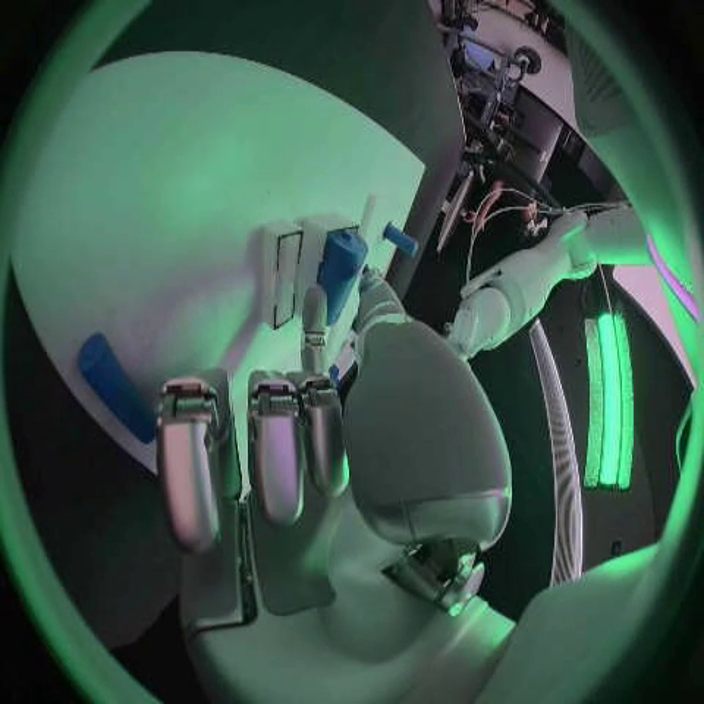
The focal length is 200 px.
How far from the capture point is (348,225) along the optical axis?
0.425ft

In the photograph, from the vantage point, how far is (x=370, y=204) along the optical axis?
0.562ft

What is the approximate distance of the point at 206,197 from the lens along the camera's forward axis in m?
0.06

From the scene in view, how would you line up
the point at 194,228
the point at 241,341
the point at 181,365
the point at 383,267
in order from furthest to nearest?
the point at 383,267 > the point at 241,341 > the point at 181,365 > the point at 194,228

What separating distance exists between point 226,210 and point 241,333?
6.5 centimetres

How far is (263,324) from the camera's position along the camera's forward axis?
5.29 inches

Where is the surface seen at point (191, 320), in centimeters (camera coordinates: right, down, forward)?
(-7.9, -1.2, 8.2)

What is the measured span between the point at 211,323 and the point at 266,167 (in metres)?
0.07

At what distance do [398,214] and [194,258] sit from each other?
252mm

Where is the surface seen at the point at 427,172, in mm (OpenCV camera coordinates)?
(134, -239, 264)

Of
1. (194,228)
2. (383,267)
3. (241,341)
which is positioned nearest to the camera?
(194,228)

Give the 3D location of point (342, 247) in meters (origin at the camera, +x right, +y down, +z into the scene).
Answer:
(-0.003, -0.050, 0.114)

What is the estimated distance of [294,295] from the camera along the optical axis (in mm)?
129

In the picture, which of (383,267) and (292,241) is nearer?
(292,241)

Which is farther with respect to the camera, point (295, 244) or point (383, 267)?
point (383, 267)

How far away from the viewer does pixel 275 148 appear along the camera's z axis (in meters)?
0.07

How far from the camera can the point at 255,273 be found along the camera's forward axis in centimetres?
10.6

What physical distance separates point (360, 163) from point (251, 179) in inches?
3.67

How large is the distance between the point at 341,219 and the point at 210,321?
103mm

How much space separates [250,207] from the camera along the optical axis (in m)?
0.08

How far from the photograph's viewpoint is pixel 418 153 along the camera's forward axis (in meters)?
0.20

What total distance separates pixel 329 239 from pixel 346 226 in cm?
2.2
